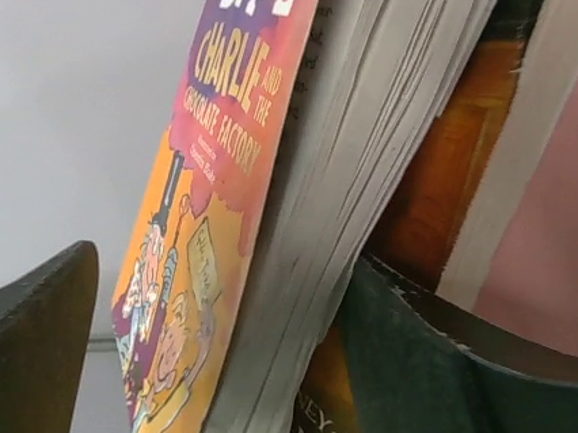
Question: Would shifting the Roald Dahl book seen at (255, 53) to the right, in the camera's view, reduce its clearance from the brown-orange book seen at (466, 140)?
Answer: yes

Question: Which of the two gets the smaller horizontal pixel coordinate, the brown-orange book seen at (466, 140) or the Roald Dahl book seen at (255, 53)?
Answer: the Roald Dahl book

